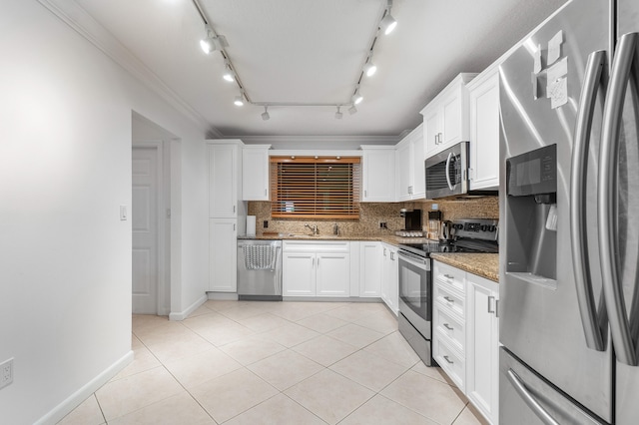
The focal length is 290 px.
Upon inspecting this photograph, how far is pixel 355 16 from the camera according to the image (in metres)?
1.83

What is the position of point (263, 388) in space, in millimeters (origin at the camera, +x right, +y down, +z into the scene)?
(-401, 1252, 2041)

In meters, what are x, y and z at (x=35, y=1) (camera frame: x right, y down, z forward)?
(-1.55, -1.15, 1.57)

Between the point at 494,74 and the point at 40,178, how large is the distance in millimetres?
2823

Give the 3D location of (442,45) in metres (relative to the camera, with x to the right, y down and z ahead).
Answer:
(0.92, -1.24, 2.13)

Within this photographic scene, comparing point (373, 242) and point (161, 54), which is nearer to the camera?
point (161, 54)

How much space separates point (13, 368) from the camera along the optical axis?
4.77 feet

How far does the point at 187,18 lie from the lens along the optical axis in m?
1.86

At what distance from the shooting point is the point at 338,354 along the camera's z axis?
2543 millimetres

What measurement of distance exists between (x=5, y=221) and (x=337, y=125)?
3.41 m

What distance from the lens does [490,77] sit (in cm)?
194

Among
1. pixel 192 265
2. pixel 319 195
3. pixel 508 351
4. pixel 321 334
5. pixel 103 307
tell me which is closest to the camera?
pixel 508 351

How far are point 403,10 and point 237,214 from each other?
10.3ft

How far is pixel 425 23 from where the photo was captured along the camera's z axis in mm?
1889

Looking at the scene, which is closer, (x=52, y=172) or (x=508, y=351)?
(x=508, y=351)

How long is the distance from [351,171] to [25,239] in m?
3.81

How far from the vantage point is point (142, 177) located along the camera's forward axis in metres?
3.62

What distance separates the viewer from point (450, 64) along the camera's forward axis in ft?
7.89

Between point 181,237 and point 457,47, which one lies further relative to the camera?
point 181,237

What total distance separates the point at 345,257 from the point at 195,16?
3129mm

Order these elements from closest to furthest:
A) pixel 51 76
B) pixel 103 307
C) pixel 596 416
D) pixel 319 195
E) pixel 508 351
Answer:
1. pixel 596 416
2. pixel 508 351
3. pixel 51 76
4. pixel 103 307
5. pixel 319 195

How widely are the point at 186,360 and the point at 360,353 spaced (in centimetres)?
151

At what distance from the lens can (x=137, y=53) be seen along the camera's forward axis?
2271 mm
